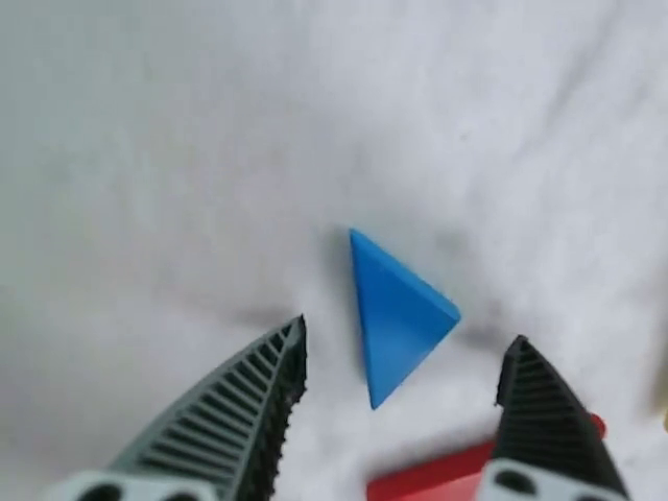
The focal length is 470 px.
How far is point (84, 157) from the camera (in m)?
0.104
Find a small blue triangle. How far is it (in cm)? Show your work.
Position in the image: (403, 313)
Edges: (359, 319), (456, 307)
Apparent size = √((456 - 359)² + (319 - 307)²) = 98 px
Real size ≈ 2.3 cm
Depth = focal length · real size / apparent size = 470 · 2.3 / 98 = 11.0 cm
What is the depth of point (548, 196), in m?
0.108
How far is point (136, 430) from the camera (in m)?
0.131
